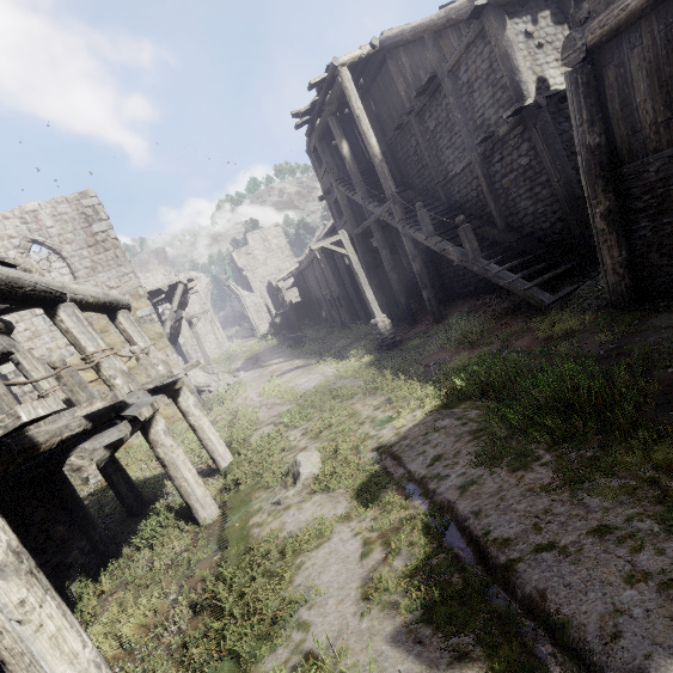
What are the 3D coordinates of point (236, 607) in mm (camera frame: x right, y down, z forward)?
(-1032, 2812, 4019)

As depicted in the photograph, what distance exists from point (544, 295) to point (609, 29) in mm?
5564

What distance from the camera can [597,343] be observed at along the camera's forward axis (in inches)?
264

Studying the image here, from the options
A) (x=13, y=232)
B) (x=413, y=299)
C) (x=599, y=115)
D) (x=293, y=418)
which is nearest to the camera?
(x=599, y=115)

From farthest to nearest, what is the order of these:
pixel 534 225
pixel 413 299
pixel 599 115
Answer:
1. pixel 413 299
2. pixel 534 225
3. pixel 599 115

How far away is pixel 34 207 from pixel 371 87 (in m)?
15.4

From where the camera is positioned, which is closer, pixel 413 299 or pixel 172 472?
pixel 172 472

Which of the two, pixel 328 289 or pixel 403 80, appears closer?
pixel 403 80

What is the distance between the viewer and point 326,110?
16.4 meters

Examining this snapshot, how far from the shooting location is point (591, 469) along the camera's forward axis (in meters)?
3.48

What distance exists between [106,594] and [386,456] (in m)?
4.99

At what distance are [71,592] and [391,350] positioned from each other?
1076 cm

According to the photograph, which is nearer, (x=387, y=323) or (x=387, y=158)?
(x=387, y=323)

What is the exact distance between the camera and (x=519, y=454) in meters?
4.30

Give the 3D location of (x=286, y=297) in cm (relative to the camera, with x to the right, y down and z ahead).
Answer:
(-421, -338, 3282)

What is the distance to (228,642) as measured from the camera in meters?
3.50

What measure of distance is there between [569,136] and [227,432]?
13571mm

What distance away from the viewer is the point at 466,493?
4.15 metres

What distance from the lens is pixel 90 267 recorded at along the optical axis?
688 inches

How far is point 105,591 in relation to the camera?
6286 millimetres

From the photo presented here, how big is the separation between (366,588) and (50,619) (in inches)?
94.2

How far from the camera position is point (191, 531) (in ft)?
23.5

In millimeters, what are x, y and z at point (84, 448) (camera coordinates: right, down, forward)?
(-3001, 1340, 4700)
